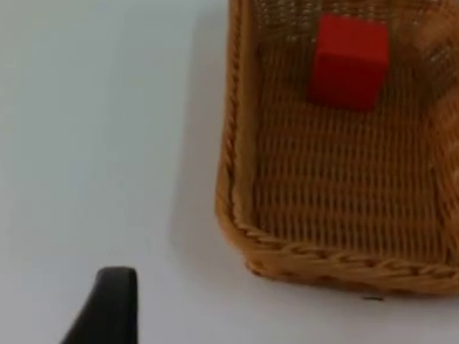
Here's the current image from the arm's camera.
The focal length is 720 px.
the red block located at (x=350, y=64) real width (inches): 2
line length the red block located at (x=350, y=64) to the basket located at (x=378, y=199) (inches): 4
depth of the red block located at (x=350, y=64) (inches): 21
